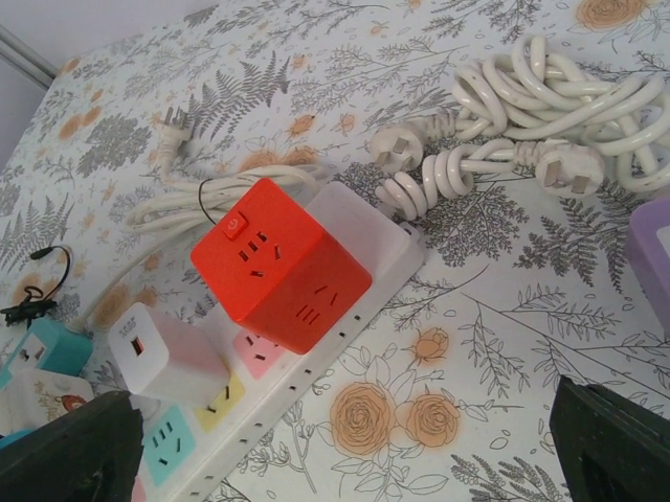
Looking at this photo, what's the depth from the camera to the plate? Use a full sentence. I don't see a plate.
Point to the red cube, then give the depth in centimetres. (277,267), 20.4 cm
